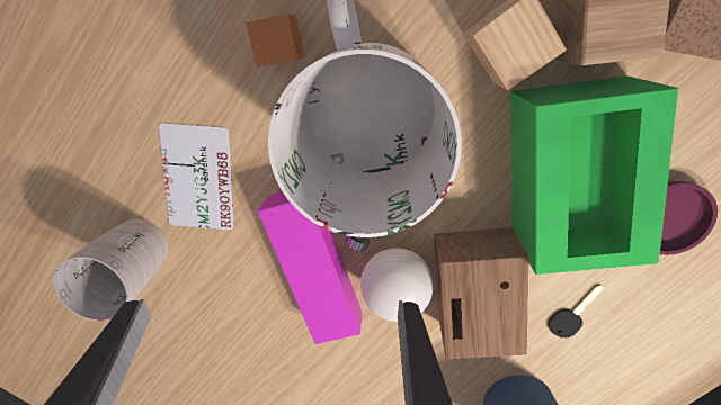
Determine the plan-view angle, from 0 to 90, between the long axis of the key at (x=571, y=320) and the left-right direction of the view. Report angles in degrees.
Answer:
60 degrees
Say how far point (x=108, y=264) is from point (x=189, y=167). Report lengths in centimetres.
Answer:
9 cm
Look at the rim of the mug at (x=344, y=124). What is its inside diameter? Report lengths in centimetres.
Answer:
10 cm
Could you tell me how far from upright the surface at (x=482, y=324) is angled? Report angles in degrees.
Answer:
90 degrees
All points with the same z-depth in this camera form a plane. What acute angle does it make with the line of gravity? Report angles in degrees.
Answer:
68 degrees
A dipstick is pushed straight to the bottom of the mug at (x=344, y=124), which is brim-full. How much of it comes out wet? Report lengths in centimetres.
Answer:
10 cm
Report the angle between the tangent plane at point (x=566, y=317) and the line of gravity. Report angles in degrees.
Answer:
88 degrees
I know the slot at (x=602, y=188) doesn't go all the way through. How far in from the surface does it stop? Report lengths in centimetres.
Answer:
3 cm
